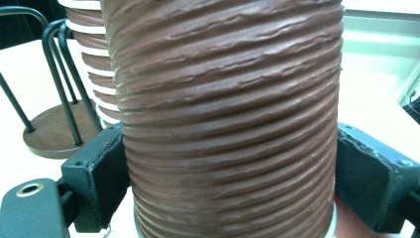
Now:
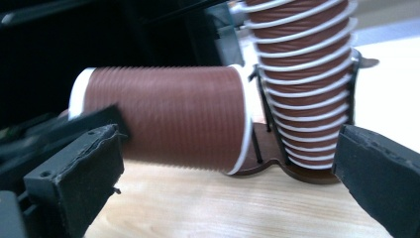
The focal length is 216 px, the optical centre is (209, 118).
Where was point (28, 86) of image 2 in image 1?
out of view
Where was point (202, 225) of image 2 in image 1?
out of view
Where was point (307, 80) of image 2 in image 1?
[102, 31]
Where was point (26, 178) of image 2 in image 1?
on the gripper
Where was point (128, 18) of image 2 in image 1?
out of view
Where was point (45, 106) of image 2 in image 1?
out of view
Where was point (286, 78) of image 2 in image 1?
[80, 22]
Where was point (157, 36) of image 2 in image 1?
out of view
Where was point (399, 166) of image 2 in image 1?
on the gripper
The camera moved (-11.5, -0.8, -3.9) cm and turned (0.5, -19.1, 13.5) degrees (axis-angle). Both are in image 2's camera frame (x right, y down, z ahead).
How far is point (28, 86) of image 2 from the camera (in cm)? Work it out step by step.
In image 1: out of view, so can't triangulate
Depth ≈ 89.4 cm
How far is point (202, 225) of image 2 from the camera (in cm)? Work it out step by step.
In image 1: out of view, so can't triangulate
Depth ≈ 25.7 cm
